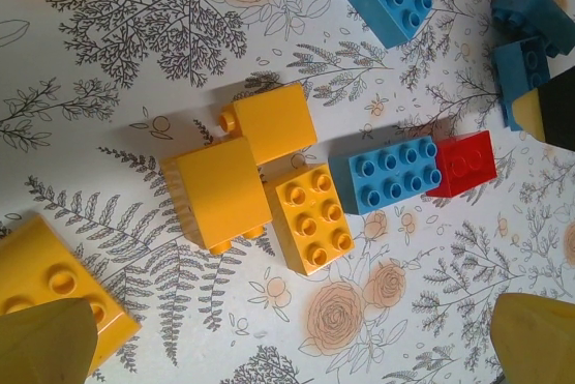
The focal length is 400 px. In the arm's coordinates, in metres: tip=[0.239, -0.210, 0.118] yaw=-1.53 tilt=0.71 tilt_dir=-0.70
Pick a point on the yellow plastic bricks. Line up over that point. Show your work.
Yellow plastic bricks: at (216, 190)
Spot straight below the gripper: (179, 254)
Offset right in the image: about 0.006 m
Offset up in the image: about 0.029 m
Image right, in the arm's axes = (cos(yaw), sin(yaw)) = (cos(-1.53), sin(-1.53)) = (0.041, -0.999)
Image up, in the arm's axes = (-sin(yaw), cos(yaw)) = (0.999, 0.041)
Move = offset right * image right + offset up * image up = 0.006 * (0.041, -0.999) + 0.029 * (0.999, 0.041) = (0.029, -0.005) m
Target = tip + move = (0.239, -0.210) + (0.029, -0.005) = (0.268, -0.215) m
Length of the move = sqrt(0.029^2 + (-0.005)^2) = 0.029 m
Lined up before moving (within 0.02 m)? 0.029 >= 0.02, so no
